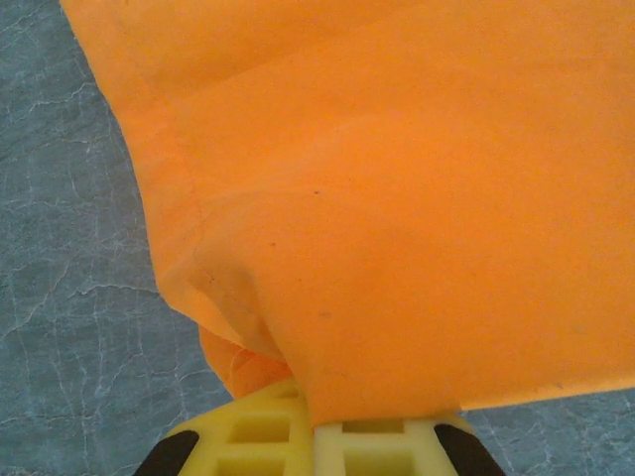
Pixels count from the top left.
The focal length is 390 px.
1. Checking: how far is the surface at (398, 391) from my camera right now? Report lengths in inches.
3.0 in.
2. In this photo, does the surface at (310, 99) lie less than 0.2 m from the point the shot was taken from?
Yes.
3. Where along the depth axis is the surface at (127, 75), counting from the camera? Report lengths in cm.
16.1 cm.
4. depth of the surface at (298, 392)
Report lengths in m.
0.078 m.
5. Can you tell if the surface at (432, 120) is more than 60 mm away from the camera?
Yes.
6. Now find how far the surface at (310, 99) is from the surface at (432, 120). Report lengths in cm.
4.4 cm.
